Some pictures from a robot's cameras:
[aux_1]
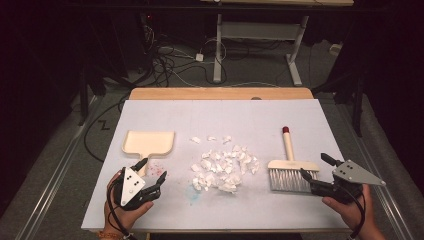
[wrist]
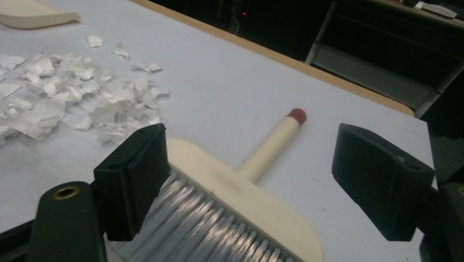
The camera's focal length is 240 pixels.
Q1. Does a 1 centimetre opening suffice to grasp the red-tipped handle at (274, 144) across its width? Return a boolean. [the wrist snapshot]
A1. False

